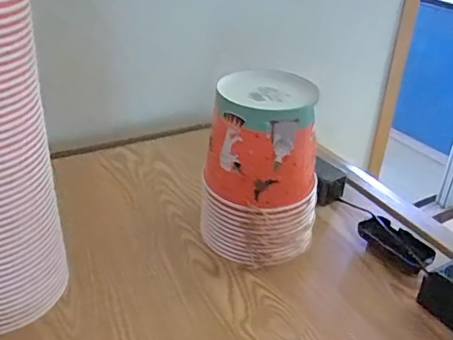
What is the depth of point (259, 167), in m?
0.60
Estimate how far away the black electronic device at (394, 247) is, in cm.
70.0
